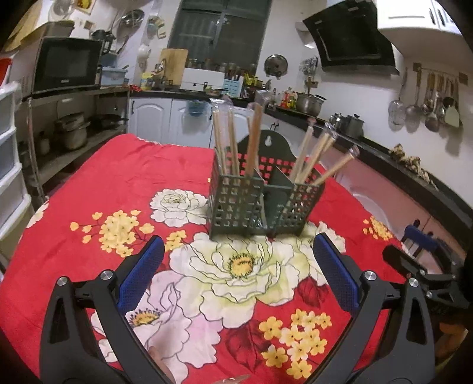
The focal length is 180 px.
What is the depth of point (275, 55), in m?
1.748
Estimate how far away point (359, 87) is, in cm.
101.9
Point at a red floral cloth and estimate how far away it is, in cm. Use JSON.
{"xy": [127, 174], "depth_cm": 36.6}
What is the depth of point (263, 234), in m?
0.303
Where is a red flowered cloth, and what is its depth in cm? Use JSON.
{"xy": [229, 307], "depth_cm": 17.4}
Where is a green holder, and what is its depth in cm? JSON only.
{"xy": [233, 196], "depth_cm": 25.0}
